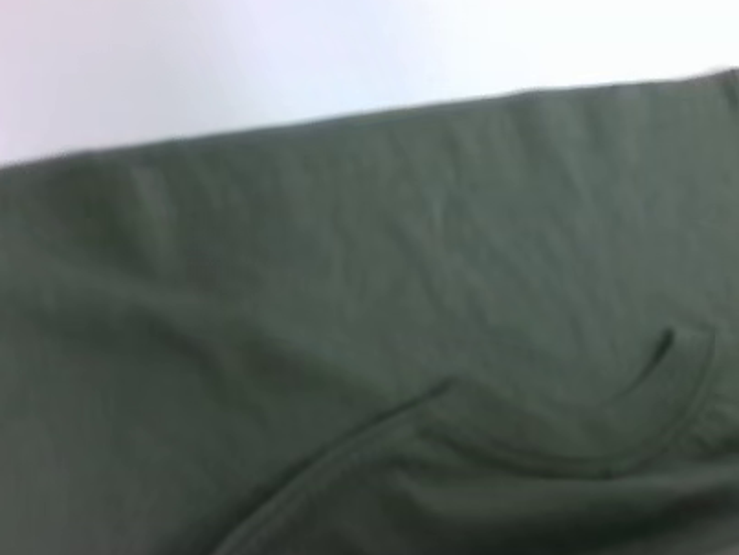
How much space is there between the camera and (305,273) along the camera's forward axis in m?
0.401

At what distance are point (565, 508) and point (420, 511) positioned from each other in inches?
2.65

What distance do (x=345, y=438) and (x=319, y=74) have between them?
0.155 m

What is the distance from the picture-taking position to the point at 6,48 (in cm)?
37.0

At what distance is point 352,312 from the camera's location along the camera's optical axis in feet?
1.331

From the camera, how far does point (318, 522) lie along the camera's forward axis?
350 mm

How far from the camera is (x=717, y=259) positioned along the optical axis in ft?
1.794

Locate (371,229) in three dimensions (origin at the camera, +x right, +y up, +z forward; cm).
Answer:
(0.1, 1.8, 42.8)

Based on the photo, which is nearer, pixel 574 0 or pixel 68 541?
pixel 68 541

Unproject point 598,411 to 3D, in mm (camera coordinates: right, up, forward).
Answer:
(92, -54, 456)

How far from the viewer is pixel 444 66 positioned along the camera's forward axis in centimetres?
49.6

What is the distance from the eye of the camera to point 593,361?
46.7 centimetres

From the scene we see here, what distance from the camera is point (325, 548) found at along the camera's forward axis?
0.349 meters

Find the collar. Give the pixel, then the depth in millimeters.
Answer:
[580, 436], 444 millimeters

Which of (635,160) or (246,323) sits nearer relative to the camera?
(246,323)

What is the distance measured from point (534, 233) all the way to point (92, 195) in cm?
19.9

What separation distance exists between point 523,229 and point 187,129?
0.155 m

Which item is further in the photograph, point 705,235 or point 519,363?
point 705,235
